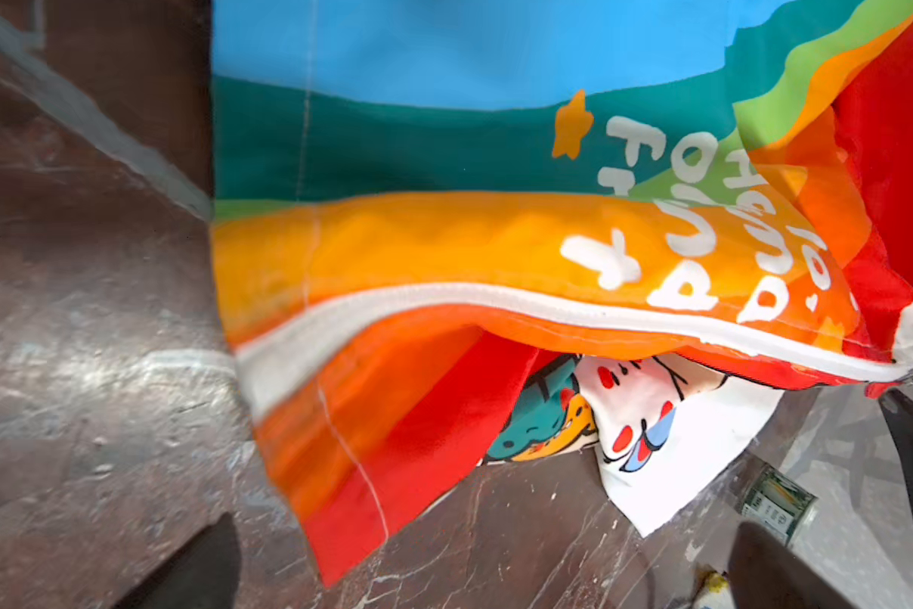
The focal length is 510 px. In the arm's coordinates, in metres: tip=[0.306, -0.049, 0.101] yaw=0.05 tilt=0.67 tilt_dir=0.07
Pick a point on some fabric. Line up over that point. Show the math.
Fabric: at (530, 151)
Going straight down, the gripper lands at: (289, 328)
Gap right in the picture ≈ 0.072 m
Gap up in the picture ≈ 0.046 m
Picture right, in the arm's axes = (cos(yaw), sin(yaw)) = (cos(0.05), sin(0.05)) = (0.999, 0.050)
Picture up, in the arm's axes = (-sin(yaw), cos(yaw)) = (-0.050, 0.999)
Move = gap right · picture right + gap up · picture up = 0.072 · (0.999, 0.050) + 0.046 · (-0.050, 0.999) = (0.070, 0.050) m
Goal = tip + move = (0.306, -0.049) + (0.070, 0.050) = (0.376, 0.001) m
Distance to move = √(0.070² + 0.050²) = 0.086 m
Lined up to begin with (within 0.02 m)? 0.086 ≥ 0.02, so no
